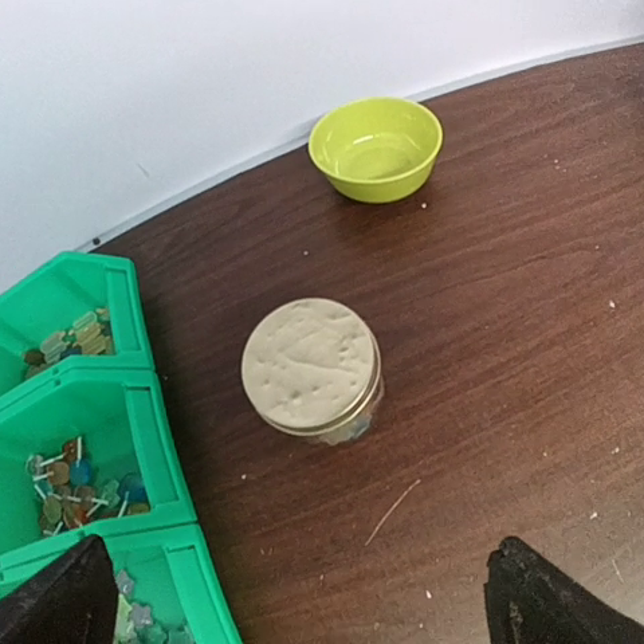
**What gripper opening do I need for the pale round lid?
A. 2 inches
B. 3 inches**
B

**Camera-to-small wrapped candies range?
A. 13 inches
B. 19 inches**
A

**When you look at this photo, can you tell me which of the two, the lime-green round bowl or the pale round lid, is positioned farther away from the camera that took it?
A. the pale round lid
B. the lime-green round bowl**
B

